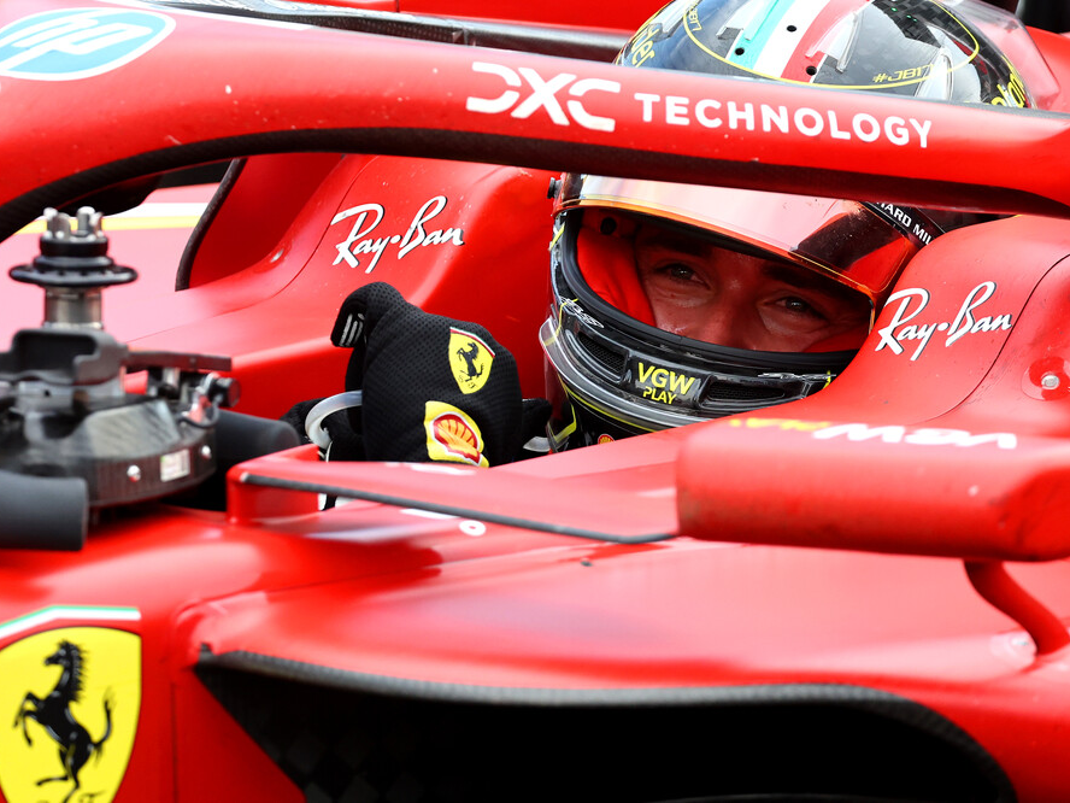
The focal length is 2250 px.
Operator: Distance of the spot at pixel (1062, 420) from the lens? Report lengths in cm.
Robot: 140.7 cm
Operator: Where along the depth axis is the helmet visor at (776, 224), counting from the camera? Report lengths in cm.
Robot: 158.6 cm
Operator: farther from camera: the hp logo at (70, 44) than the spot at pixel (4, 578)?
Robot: yep
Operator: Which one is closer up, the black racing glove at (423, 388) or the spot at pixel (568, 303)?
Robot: the black racing glove at (423, 388)
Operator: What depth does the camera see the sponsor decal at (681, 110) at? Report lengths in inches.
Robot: 51.2 in
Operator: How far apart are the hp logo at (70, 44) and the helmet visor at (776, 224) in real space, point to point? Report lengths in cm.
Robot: 54.6 cm
